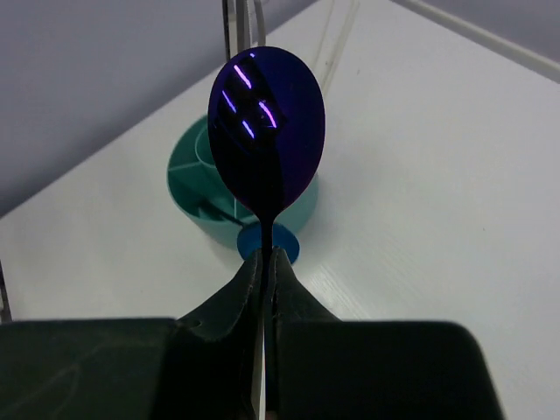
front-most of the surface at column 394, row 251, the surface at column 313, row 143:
surface at column 313, row 143
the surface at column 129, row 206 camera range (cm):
46.4
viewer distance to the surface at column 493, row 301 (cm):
31.0
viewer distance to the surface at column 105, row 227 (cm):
45.5
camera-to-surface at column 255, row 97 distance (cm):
11.3
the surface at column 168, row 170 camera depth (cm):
35.8
